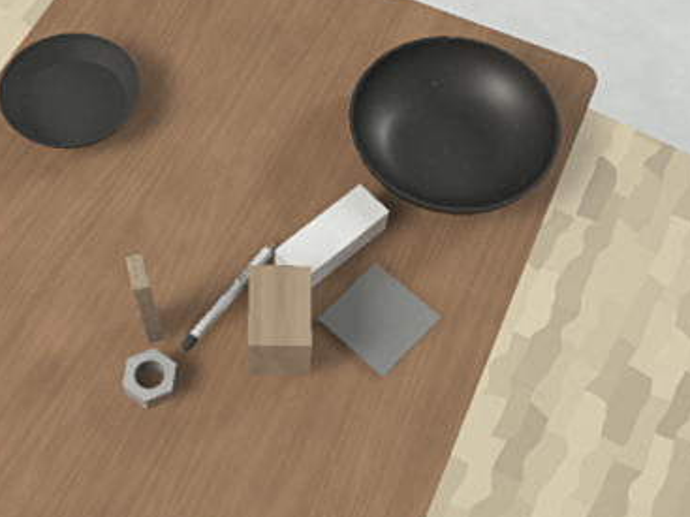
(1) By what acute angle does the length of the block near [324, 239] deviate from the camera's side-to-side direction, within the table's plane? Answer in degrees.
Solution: roughly 43°
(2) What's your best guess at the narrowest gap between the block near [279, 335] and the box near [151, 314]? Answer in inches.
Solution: roughly 2.3 inches
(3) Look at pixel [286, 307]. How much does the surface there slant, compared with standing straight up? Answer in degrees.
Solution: roughly 90°
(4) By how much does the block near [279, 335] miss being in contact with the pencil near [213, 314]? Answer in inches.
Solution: roughly 0.3 inches
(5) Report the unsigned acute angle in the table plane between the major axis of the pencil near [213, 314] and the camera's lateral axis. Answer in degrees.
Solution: roughly 55°
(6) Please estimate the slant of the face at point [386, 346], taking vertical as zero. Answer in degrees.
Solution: roughly 90°
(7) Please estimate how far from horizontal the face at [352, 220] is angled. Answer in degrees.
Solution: roughly 0°
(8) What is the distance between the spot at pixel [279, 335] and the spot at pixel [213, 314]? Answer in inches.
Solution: roughly 2.9 inches
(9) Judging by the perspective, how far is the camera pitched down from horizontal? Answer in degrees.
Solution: roughly 62°
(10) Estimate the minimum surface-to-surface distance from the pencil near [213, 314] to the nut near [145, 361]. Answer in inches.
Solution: roughly 0.6 inches
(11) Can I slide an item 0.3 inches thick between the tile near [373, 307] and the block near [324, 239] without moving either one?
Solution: yes
